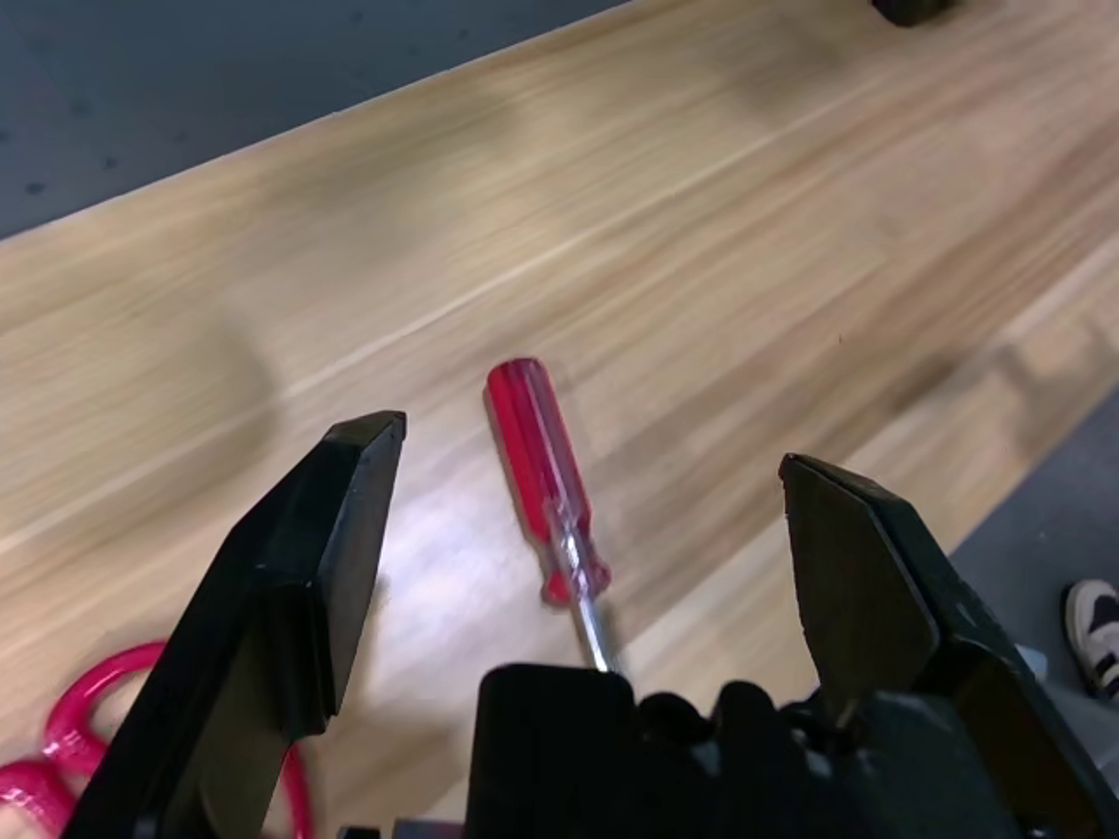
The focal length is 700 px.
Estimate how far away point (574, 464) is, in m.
0.239
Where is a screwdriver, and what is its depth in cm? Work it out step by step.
Location: (549, 493)
Endpoints: (526, 526), (590, 508)
Apparent size = √((590 − 526)² + (526 − 508)²) = 66 px
True size ≈ 2.2 cm
Distance = focal length × true size ÷ apparent size = 700 × 2.2 ÷ 66 = 23.3 cm
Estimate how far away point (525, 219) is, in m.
0.277
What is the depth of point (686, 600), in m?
0.229
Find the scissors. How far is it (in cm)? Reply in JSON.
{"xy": [32, 782], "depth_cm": 19.1}
